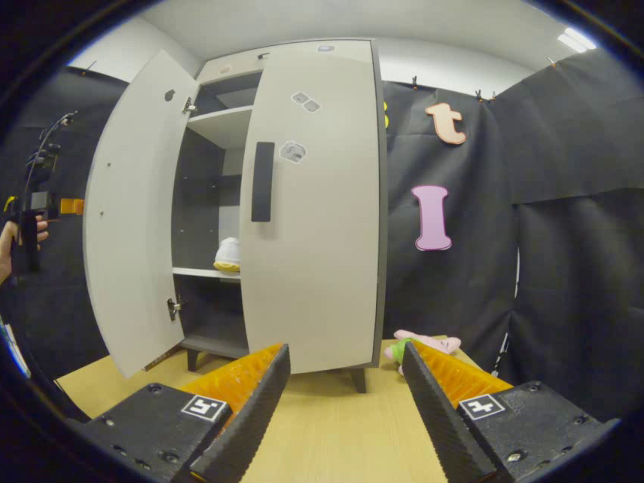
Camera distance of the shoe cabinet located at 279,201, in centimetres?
About 41.8 cm from the camera.
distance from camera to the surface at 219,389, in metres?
Roughly 0.086 m from the viewpoint.
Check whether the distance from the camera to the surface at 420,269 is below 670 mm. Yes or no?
No.
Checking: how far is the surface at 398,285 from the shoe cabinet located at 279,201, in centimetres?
About 71.0 cm, straight-line.
